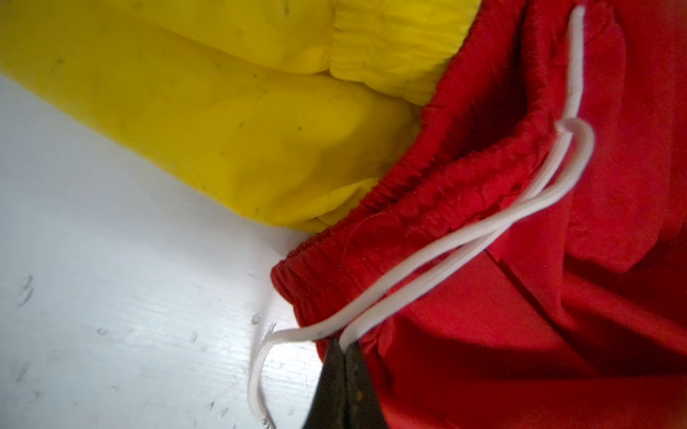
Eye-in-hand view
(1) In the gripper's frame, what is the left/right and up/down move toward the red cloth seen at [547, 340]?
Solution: Right by 11.8 centimeters / down by 3.6 centimeters
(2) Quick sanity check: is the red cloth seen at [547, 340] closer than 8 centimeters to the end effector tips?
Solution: No
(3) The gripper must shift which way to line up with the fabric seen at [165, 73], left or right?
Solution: Left
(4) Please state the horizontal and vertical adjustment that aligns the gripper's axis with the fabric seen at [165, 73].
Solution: Left by 5.8 centimeters / up by 8.9 centimeters
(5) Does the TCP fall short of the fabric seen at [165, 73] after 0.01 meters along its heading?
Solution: Yes
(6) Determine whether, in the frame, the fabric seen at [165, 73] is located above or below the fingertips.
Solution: Above
